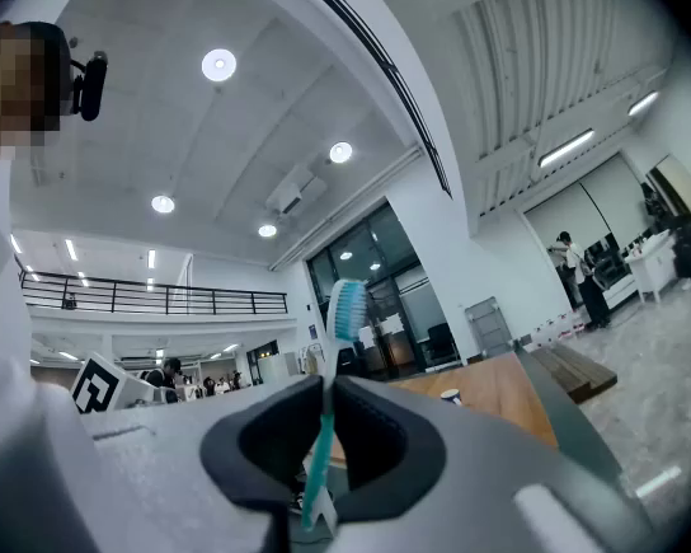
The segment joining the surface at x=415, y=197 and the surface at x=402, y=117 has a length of 1.89 meters.
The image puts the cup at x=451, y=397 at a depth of 0.61 meters.
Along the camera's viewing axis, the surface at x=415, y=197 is 4.49 meters out.
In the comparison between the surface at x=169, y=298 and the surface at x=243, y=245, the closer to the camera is the surface at x=169, y=298.
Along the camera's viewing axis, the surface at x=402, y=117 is 3.44 meters out.
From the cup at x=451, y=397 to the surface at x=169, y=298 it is 6.34 meters.
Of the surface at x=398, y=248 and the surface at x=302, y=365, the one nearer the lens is the surface at x=398, y=248.
